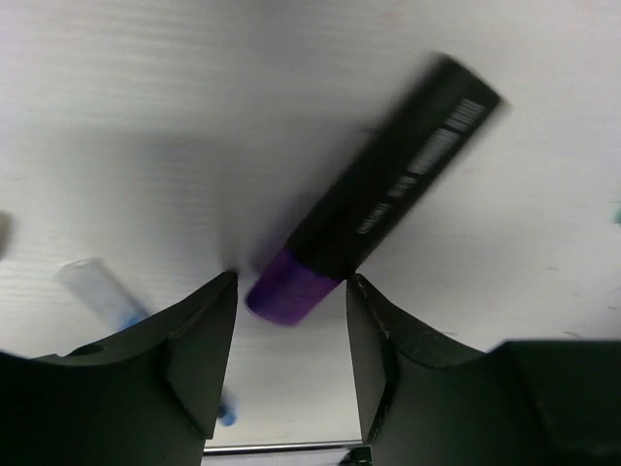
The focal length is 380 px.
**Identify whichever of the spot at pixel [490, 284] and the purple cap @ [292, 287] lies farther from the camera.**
The spot at pixel [490, 284] is farther.

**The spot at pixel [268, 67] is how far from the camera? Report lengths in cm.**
9.6 cm from the camera.

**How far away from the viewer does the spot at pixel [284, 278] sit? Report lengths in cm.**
Depth: 13.2 cm.

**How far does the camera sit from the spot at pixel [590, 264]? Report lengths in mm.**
Its depth is about 167 mm.

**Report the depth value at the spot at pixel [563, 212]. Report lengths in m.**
0.143 m from the camera.

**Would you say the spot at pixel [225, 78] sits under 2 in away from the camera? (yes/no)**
no

